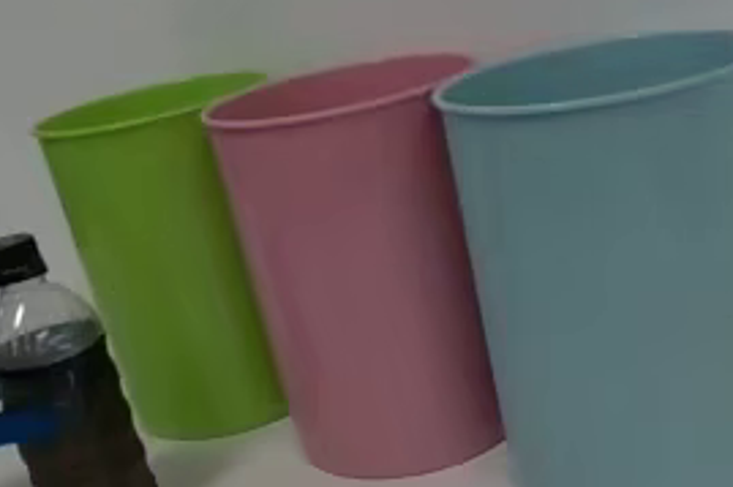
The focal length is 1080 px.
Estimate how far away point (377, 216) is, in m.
0.536
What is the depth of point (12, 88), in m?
0.886
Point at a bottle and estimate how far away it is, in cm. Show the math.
Pixel: (94, 477)
Edge pixels: (15, 404), (112, 367)
Apparent size = sqrt((112 - 15)**2 + (404 - 367)**2) = 104 px
Real size ~ 5.4 cm
Depth = focal length * real size / apparent size = 1080 * 5.4 / 104 = 56.1 cm
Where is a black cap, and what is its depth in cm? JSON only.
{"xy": [4, 259], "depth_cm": 55.3}
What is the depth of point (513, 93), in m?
0.562
